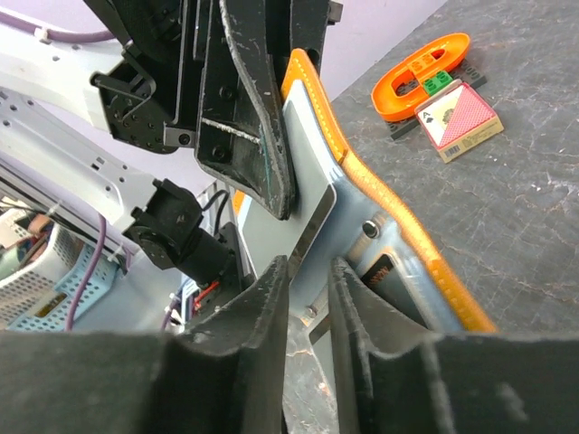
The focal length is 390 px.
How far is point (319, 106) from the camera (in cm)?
13.7
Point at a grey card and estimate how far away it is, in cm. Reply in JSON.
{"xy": [298, 172], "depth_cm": 14.8}
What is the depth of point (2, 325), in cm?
75.3
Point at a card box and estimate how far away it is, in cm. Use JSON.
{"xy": [456, 122], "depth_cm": 41.2}
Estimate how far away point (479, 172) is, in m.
0.375
